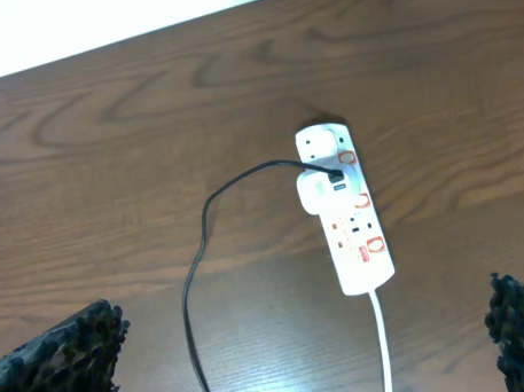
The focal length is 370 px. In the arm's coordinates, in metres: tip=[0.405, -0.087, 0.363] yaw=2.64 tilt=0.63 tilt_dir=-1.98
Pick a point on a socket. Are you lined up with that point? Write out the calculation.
Socket: at (345, 209)
Where the gripper would land if lowered vertically: (312, 272)
Error right in the image ≈ 0.040 m
Error up in the image ≈ 0.074 m
Image right, in the arm's axes = (cos(yaw), sin(yaw)) = (cos(2.64), sin(2.64)) = (-0.877, 0.481)
Image up, in the arm's axes = (-sin(yaw), cos(yaw)) = (-0.481, -0.877)
Move = error right × image right + error up × image up = 0.040 × (-0.877, 0.481) + 0.074 × (-0.481, -0.877) = (-0.071, -0.046) m
Goal = tip + move = (0.405, -0.087) + (-0.071, -0.046) = (0.334, -0.133) m
Length of the move = √((-0.071)² + (-0.046)²) = 0.085 m
Lined up (within 0.02 m)? 0.085 ≥ 0.02, so no
